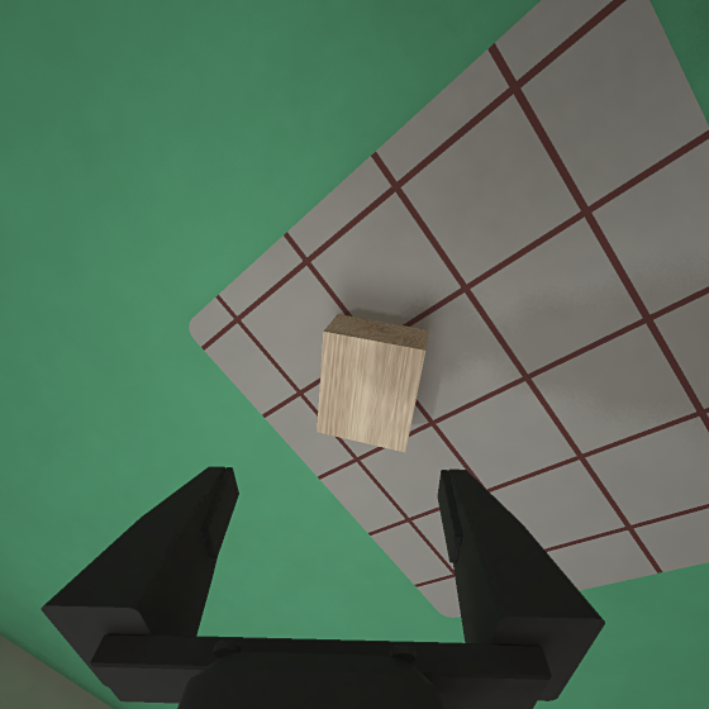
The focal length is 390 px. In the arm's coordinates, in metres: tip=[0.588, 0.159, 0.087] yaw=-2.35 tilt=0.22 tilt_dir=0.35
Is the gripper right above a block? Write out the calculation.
Block: at (370, 380)
Going straight down, the gripper lands at: (373, 385)
Offset right in the picture ~ -0.001 m
Offset up in the picture ~ 0.003 m
Picture right, in the arm's axes = (cos(yaw), sin(yaw)) = (cos(-2.35), sin(-2.35)) = (-0.703, -0.711)
Picture up, in the arm's axes = (-sin(yaw), cos(yaw)) = (0.711, -0.703)
Move = offset right * picture right + offset up * picture up = -0.001 * (-0.703, -0.711) + 0.003 * (0.711, -0.703) = (0.003, -0.001) m
Target = tip + move = (0.588, 0.159) + (0.003, -0.001) = (0.591, 0.158) m
Length of the move = sqrt(0.003**2 + (-0.001)**2) = 0.003 m
Lined up (within 0.02 m)? 0.003 < 0.02, so yes
